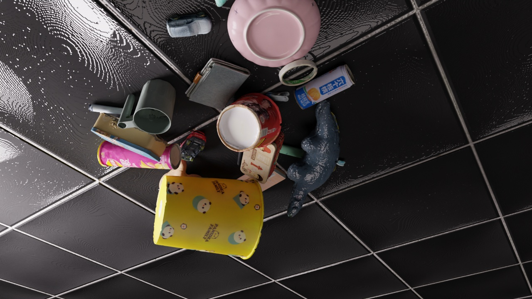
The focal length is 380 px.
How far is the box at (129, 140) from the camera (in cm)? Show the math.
Edges: (95, 121), (163, 153)
Real span parallel to the image plane ≈ 18.3 cm
Span in the image = √((163 - 95)² + (153 - 121)²) = 75 px
Depth = focal length · real span / span in the image = 380 · 18.3 / 75 = 92.7 cm
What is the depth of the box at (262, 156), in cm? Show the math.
Edges: (279, 133), (265, 183)
Real span parallel to the image plane ≈ 14.2 cm
Span in the image = √((279 - 265)² + (183 - 133)²) = 52 px
Depth = focal length · real span / span in the image = 380 · 14.2 / 52 = 103.8 cm
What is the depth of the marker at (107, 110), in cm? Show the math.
Edges: (88, 107), (122, 112)
Real span parallel to the image plane ≈ 8.4 cm
Span in the image = √((122 - 88)² + (112 - 107)²) = 34 px
Depth = focal length · real span / span in the image = 380 · 8.4 / 34 = 93.9 cm
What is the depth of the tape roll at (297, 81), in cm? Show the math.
Edges: (279, 80), (316, 64)
Real span parallel to the image plane ≈ 8.9 cm
Span in the image = √((316 - 279)² + (80 - 64)²) = 40 px
Depth = focal length · real span / span in the image = 380 · 8.9 / 40 = 84.5 cm
